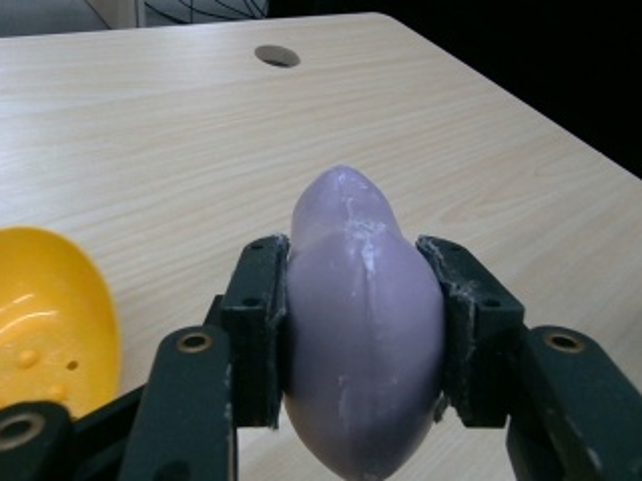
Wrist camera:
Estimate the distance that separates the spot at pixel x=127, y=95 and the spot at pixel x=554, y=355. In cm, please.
38.4 cm
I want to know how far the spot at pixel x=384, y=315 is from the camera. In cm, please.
7.3 cm
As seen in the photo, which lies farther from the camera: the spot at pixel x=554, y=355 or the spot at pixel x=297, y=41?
the spot at pixel x=297, y=41
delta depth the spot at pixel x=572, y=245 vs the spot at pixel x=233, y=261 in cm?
9.9 cm
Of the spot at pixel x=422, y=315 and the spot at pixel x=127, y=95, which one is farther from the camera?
the spot at pixel x=127, y=95
